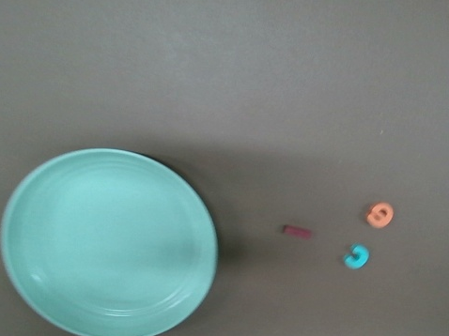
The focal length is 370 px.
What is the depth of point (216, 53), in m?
0.326
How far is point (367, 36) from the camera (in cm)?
33.2
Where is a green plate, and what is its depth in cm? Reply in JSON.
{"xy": [110, 245], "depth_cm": 36.4}
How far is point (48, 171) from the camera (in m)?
0.324
